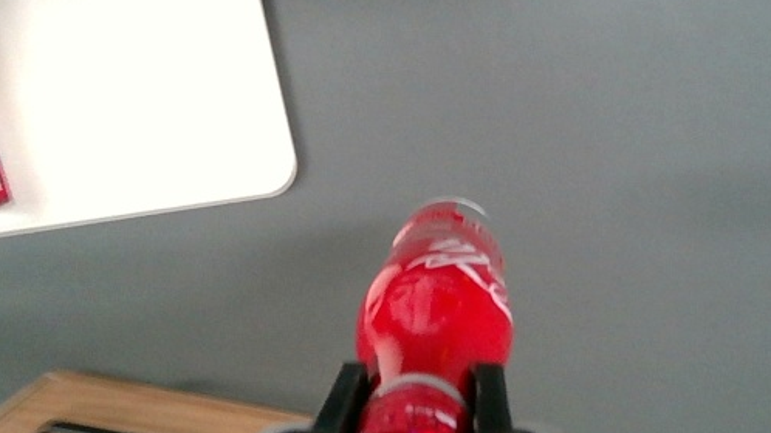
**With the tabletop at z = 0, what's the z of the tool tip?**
42.6 cm

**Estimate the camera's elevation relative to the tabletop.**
56.3 cm

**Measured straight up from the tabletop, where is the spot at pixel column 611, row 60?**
0.0 cm

